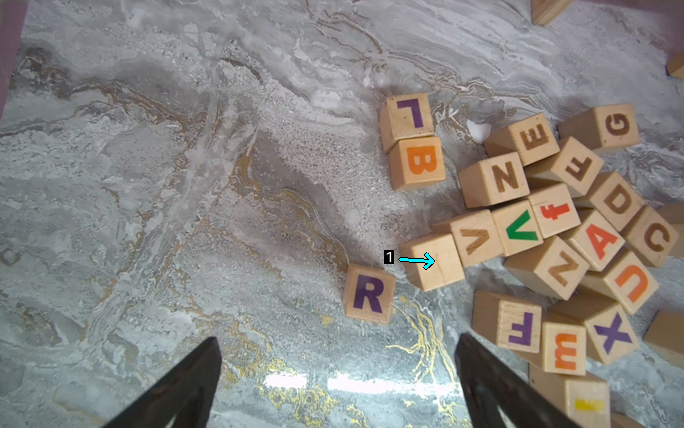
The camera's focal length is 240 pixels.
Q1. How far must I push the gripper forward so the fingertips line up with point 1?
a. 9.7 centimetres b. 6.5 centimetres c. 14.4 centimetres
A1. b

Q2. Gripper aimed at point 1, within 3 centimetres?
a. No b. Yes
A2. a

